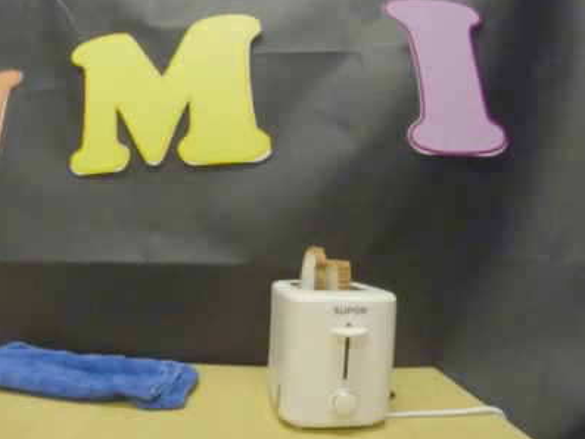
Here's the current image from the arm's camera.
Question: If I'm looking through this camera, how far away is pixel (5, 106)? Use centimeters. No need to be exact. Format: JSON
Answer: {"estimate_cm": 78}

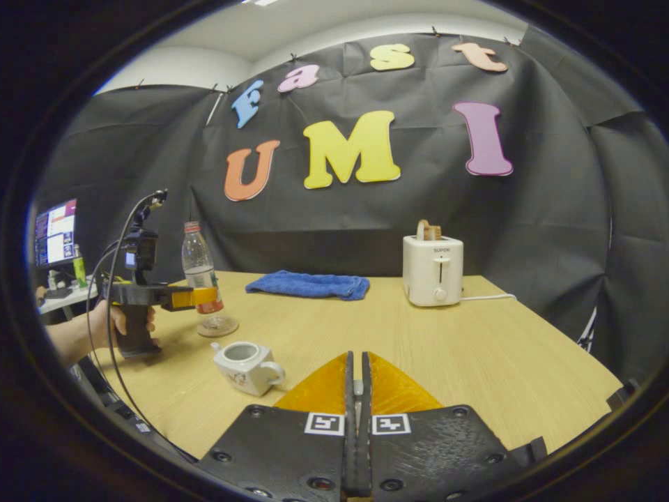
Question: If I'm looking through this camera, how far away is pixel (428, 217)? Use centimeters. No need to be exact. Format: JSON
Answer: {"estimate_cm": 62}

